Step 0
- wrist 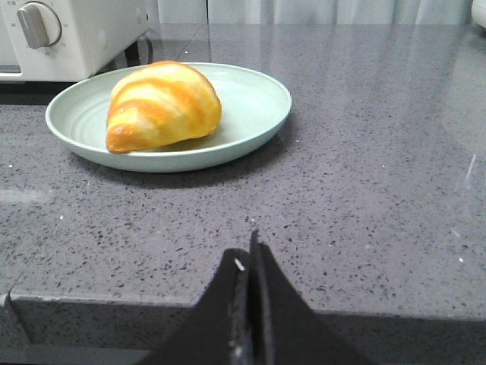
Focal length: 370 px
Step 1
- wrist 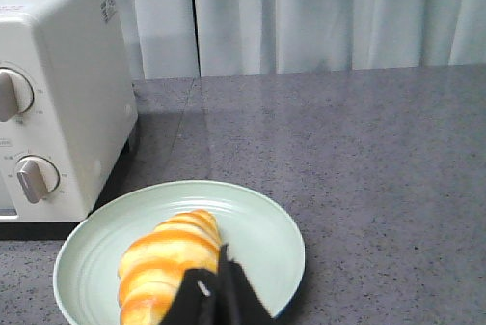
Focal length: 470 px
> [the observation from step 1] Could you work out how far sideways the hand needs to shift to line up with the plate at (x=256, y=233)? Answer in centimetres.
right: 4.0cm
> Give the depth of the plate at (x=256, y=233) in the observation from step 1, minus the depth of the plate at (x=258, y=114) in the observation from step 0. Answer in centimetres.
7.8cm
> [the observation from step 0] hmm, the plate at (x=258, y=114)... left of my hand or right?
right
